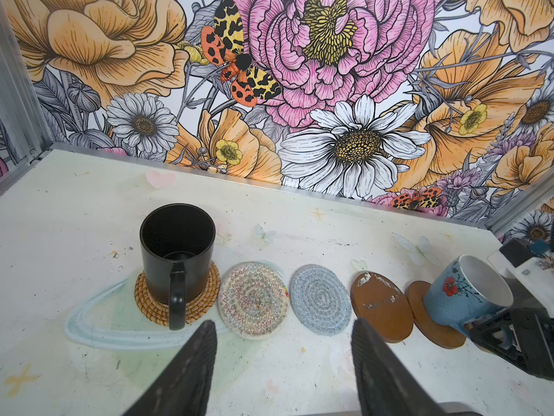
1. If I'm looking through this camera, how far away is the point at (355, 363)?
Close to 9.3 cm.
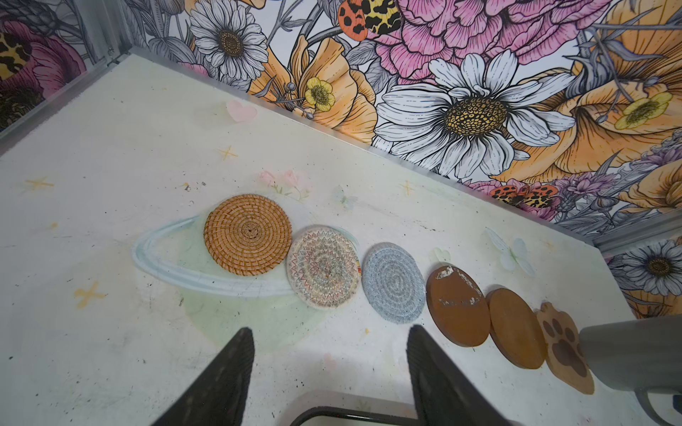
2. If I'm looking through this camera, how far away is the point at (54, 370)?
Close to 20.0 cm.
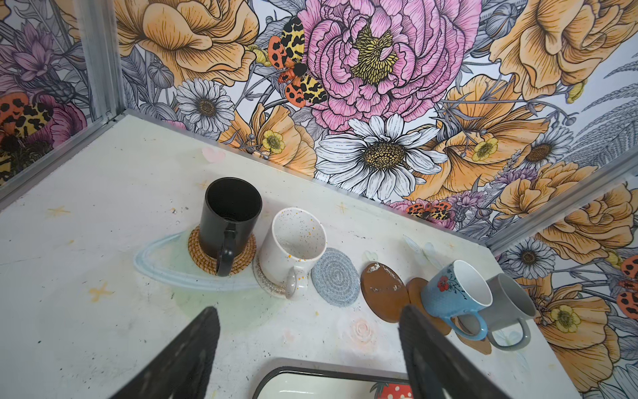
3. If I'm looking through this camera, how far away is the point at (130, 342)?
Close to 26.0 cm.
